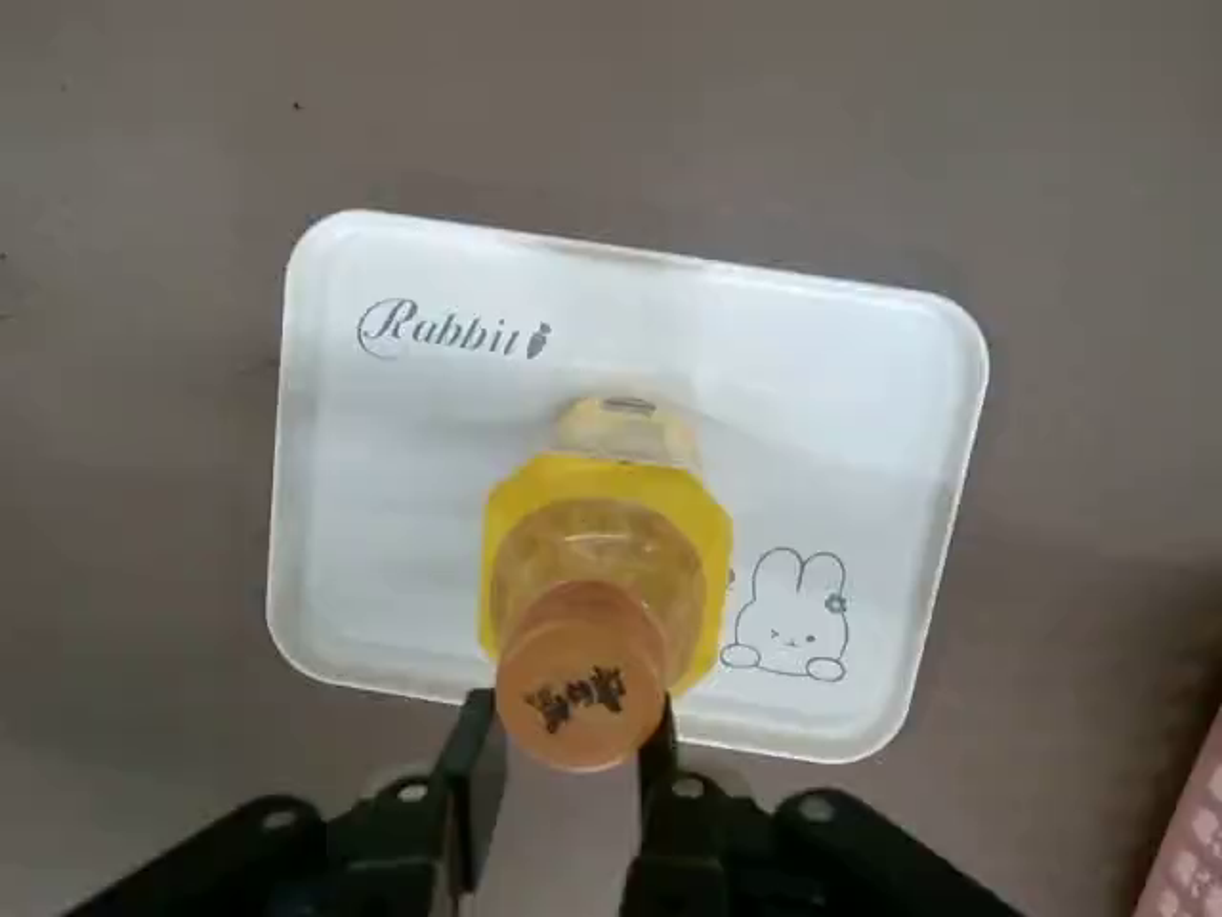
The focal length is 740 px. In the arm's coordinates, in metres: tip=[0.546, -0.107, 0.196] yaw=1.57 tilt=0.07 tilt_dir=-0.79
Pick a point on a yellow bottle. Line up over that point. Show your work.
Yellow bottle: pixel (604, 533)
Spot straight below the gripper: (572, 720)
Gap right in the image: about 0.006 m
Gap up in the image: about 0.038 m
Image right, in the arm's axes = (cos(yaw), sin(yaw)) = (cos(1.57), sin(1.57)) = (0.001, 1.000)
Image up, in the arm's axes = (-sin(yaw), cos(yaw)) = (-1.000, 0.001)
Move = gap right * image right + gap up * image up = 0.006 * (0.001, 1.000) + 0.038 * (-1.000, 0.001) = (-0.038, 0.006) m
Target = tip + move = (0.546, -0.107) + (-0.038, 0.006) = (0.508, -0.101) m
Length of the move = sqrt((-0.038)^2 + 0.006^2) = 0.038 m
Lined up before the move (within 0.02 m)? 0.038 >= 0.02, so no
